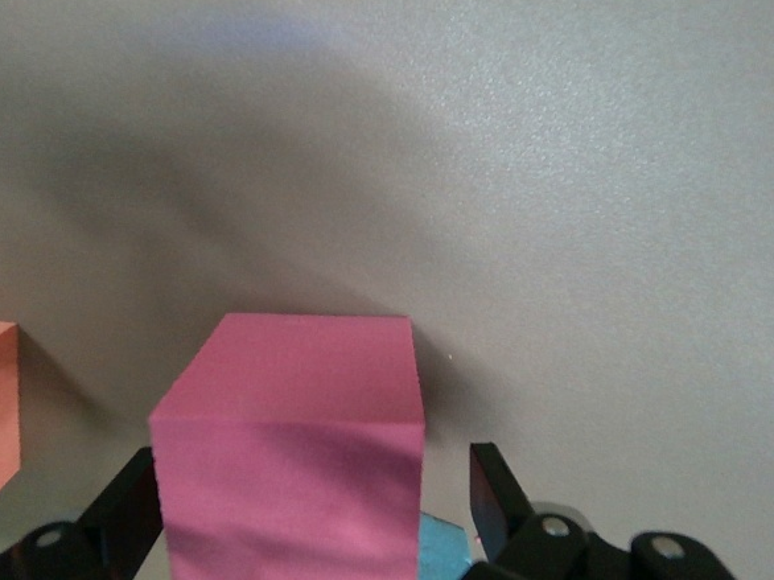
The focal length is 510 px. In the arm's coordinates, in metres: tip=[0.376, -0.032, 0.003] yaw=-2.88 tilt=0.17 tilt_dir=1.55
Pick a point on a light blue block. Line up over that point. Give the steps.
Light blue block: pixel (444, 543)
Where the gripper would land: (322, 436)
Error right in the image: about 0.041 m
Error up in the image: about -0.037 m
Image right, in the arm's axes = (cos(yaw), sin(yaw)) = (cos(-2.88), sin(-2.88)) = (-0.966, -0.259)
Image up, in the arm's axes = (-sin(yaw), cos(yaw)) = (0.259, -0.966)
Move = error right * image right + error up * image up = 0.041 * (-0.966, -0.259) + (-0.037) * (0.259, -0.966) = (-0.049, 0.025) m
New position = tip + move = (0.376, -0.032) + (-0.049, 0.025) = (0.327, -0.007) m
Length of the move = sqrt((-0.049)^2 + 0.025^2) = 0.055 m
Already lined up (within 0.02 m)? 0.055 >= 0.02, so no
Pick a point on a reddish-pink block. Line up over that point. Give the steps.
Reddish-pink block: pixel (288, 434)
Where the gripper would land: (322, 436)
Error right in the image: about 0.000 m
Error up in the image: about 0.041 m
Image right, in the arm's axes = (cos(yaw), sin(yaw)) = (cos(-2.88), sin(-2.88)) = (-0.966, -0.259)
Image up, in the arm's axes = (-sin(yaw), cos(yaw)) = (0.259, -0.966)
Move = error right * image right + error up * image up = 0.000 * (-0.966, -0.259) + 0.041 * (0.259, -0.966) = (0.011, -0.040) m
New position = tip + move = (0.376, -0.032) + (0.011, -0.040) = (0.387, -0.072) m
Length of the move = sqrt(0.011^2 + (-0.040)^2) = 0.041 m
Already lined up (within 0.02 m)? 0.041 >= 0.02, so no
